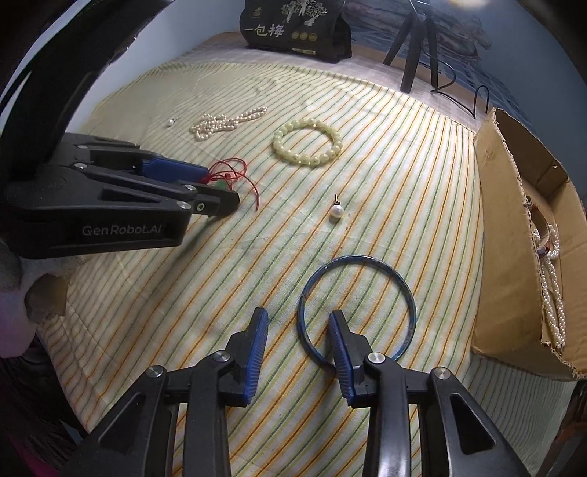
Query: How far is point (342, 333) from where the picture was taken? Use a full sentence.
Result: Relative to the camera, point (342, 333) sits at a depth of 9.7cm.
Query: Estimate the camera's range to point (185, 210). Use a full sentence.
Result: The distance from the camera to point (185, 210) is 8.3cm.
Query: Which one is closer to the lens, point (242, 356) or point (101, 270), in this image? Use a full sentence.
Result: Looking at point (242, 356) and point (101, 270), the camera sits closer to point (242, 356).
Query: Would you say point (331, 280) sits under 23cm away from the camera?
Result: yep
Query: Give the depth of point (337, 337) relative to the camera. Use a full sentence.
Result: Along the camera's viewing axis, point (337, 337) is 9.6cm out.
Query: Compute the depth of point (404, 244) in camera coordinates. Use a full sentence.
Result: The camera depth at point (404, 244) is 13.7cm.
